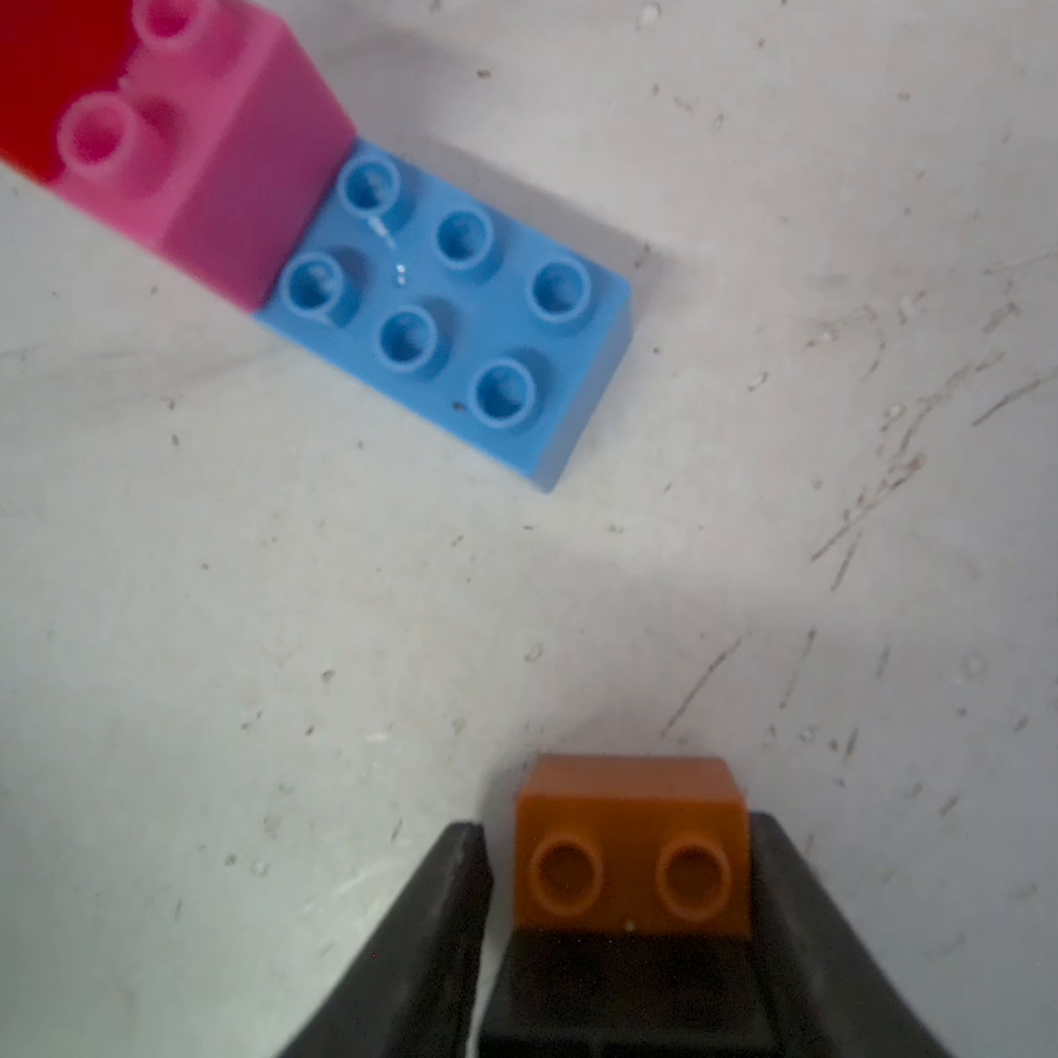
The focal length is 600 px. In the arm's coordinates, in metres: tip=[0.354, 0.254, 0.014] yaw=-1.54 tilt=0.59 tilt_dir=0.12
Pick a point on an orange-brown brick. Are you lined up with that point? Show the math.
Orange-brown brick: at (628, 794)
Where the gripper would land: (608, 854)
Offset right in the image ≈ 0.003 m
Offset up in the image ≈ 0.012 m
Image right, in the arm's axes = (cos(yaw), sin(yaw)) = (cos(-1.54), sin(-1.54)) = (0.031, -1.000)
Image up, in the arm's axes = (-sin(yaw), cos(yaw)) = (1.000, 0.031)
Move = offset right * image right + offset up * image up = 0.003 * (0.031, -1.000) + 0.012 * (1.000, 0.031) = (0.012, -0.003) m
Target = tip + move = (0.354, 0.254) + (0.012, -0.003) = (0.366, 0.251) m
Distance to move = sqrt(0.012^2 + (-0.003)^2) = 0.012 m
Lined up (within 0.02 m)? 0.012 < 0.02, so yes
